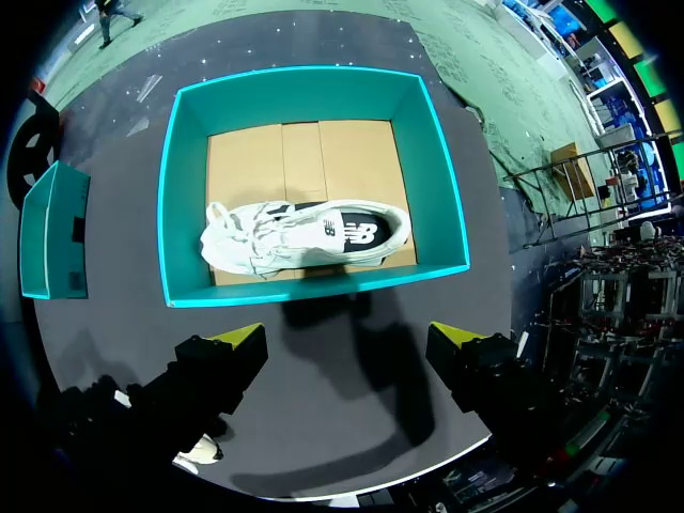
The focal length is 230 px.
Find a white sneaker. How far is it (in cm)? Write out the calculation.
Location: (260, 239)
Edge pixels: (305, 205), (306, 267)
Span in the image = sqrt((306 - 305)**2 + (267 - 205)**2) = 62 px
Physical span ~ 7.5 cm
Distance = focal length * physical span / span in the image = 230 * 7.5 / 62 = 27.8 cm
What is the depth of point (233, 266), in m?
0.278
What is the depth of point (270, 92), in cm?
26.9
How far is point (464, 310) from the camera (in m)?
0.410
